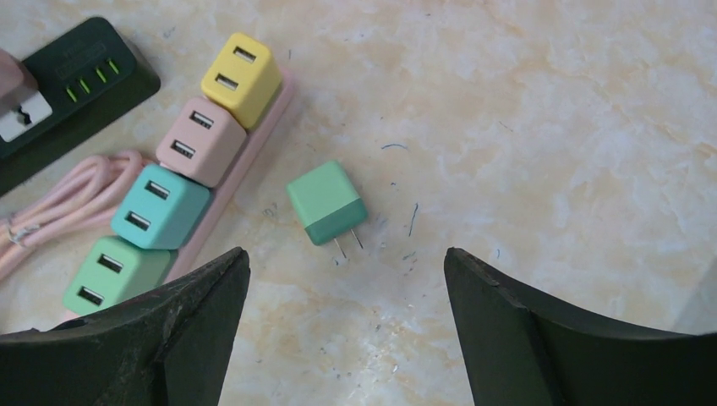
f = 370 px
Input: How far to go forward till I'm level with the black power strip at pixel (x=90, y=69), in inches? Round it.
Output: about 5 in
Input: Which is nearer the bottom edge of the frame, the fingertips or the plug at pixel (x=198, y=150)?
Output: the fingertips
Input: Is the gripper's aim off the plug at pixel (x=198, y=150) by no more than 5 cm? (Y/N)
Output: N
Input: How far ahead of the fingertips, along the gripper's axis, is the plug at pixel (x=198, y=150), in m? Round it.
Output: about 0.06 m
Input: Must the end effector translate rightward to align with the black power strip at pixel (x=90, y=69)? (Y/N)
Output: N
